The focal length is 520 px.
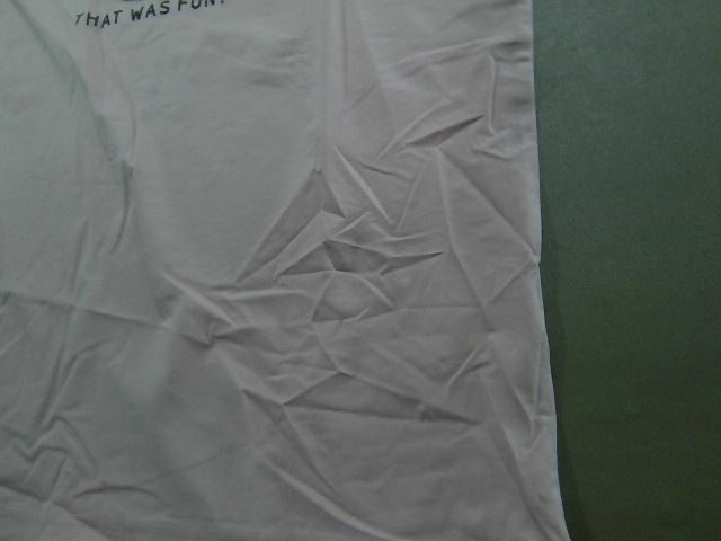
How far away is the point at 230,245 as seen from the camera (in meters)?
0.283

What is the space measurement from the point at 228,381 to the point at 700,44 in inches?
11.18

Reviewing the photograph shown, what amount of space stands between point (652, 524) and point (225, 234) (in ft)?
0.784

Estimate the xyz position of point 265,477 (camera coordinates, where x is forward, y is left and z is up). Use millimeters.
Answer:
(248, 46, -99)

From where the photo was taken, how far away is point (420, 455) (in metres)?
0.233

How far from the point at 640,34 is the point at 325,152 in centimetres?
16.9

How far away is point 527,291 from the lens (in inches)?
9.27

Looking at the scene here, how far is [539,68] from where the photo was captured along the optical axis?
0.878 ft

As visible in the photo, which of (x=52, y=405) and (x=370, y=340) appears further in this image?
(x=52, y=405)

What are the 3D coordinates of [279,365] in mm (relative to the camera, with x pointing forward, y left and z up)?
(260, 41, -48)

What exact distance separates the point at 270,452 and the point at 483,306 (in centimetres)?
12.3

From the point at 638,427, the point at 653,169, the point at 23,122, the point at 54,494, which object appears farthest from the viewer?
the point at 23,122

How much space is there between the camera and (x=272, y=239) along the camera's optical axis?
27.8cm

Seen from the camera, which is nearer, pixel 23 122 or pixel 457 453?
pixel 457 453

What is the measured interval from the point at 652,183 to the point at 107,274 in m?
0.287

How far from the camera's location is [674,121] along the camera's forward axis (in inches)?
9.59

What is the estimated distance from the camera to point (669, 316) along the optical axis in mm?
224

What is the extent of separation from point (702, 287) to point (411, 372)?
0.431 feet

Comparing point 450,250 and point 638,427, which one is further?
point 450,250

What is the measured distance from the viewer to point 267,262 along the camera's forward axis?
0.902 feet

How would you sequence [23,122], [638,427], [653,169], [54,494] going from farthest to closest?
1. [23,122]
2. [54,494]
3. [653,169]
4. [638,427]

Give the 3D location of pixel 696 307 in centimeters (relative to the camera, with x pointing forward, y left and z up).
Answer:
(22.3, -14.3, -1.6)

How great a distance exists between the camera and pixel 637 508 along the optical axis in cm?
21.0
